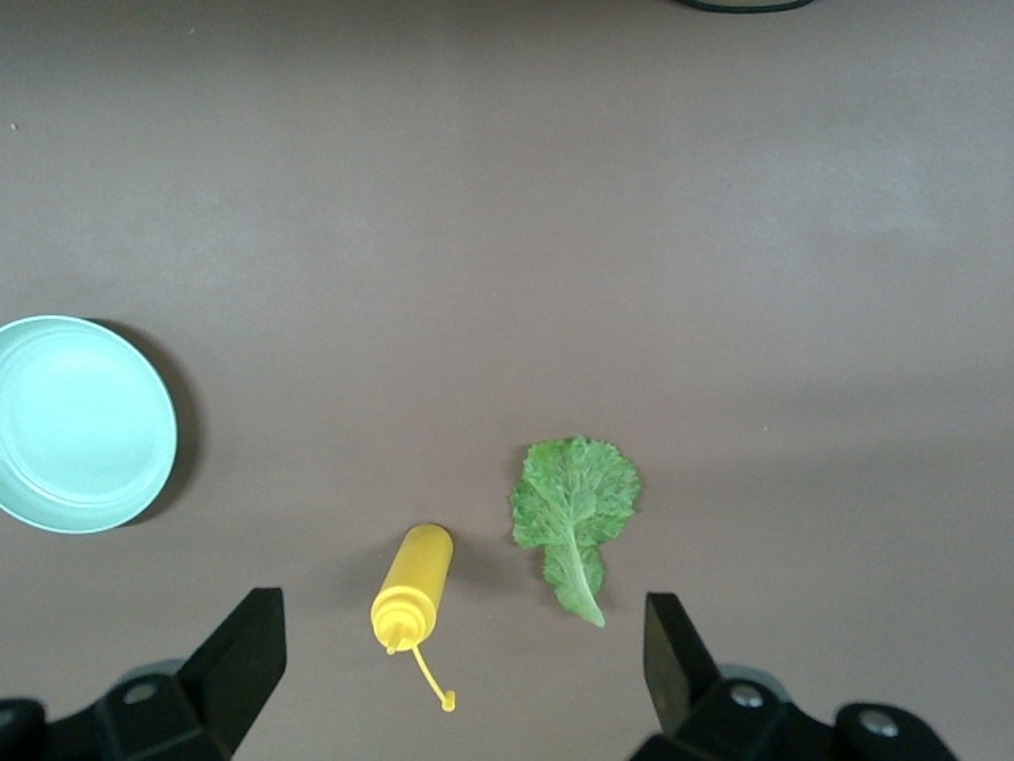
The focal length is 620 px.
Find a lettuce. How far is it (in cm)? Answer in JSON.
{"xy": [575, 504], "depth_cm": 55.1}
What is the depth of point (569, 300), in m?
0.55
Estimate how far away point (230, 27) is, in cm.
51.6
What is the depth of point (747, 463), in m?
0.56
